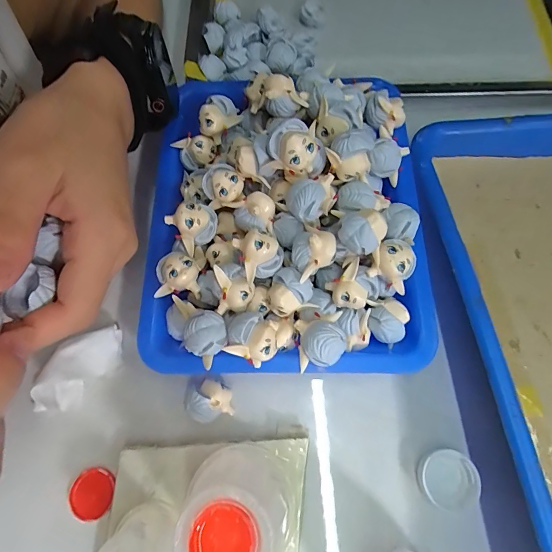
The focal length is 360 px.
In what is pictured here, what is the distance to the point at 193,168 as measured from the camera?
0.260m

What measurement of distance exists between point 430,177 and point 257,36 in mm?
190

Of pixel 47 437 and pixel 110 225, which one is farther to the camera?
pixel 47 437

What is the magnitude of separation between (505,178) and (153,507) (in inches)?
12.45

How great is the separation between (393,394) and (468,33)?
25.0 cm

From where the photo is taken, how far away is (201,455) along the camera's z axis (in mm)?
206

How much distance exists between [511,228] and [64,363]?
0.295 metres

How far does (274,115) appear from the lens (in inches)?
9.55

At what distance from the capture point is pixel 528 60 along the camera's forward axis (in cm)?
32.1

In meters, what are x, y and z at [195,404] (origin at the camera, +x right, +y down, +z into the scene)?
(-0.045, 0.071, 0.201)

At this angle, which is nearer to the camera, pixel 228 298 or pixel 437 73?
pixel 228 298

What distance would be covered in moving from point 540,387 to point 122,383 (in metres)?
0.248

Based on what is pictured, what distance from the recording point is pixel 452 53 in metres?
0.293

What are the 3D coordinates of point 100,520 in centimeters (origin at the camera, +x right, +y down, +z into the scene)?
(-9.7, 13.5, 20.0)

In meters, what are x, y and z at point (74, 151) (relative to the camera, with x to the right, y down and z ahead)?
(-0.085, -0.053, 0.153)

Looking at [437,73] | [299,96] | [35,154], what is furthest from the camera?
[437,73]

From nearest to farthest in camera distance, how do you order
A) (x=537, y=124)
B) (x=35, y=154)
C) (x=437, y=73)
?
(x=35, y=154) < (x=537, y=124) < (x=437, y=73)

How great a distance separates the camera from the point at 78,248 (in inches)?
5.90

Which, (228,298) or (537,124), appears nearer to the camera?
(228,298)

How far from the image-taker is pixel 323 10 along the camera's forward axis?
0.309 m

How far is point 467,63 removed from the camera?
317 millimetres

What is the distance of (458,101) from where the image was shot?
0.294 m

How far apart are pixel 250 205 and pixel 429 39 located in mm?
186
